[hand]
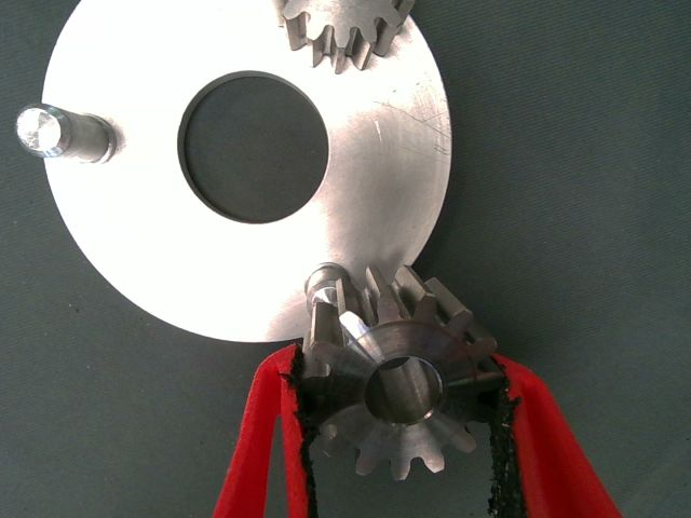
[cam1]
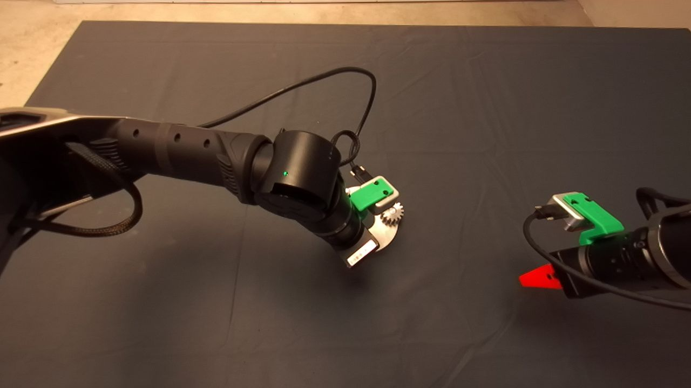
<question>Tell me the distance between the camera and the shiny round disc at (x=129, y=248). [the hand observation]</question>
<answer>approx. 0.139m</answer>
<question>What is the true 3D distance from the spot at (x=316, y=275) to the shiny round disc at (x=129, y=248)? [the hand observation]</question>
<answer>approx. 0.063m</answer>
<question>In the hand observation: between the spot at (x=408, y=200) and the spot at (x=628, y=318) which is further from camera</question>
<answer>the spot at (x=628, y=318)</answer>
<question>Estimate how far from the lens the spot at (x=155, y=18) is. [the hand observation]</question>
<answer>approx. 0.127m</answer>
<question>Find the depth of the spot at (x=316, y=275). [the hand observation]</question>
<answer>approx. 0.142m</answer>
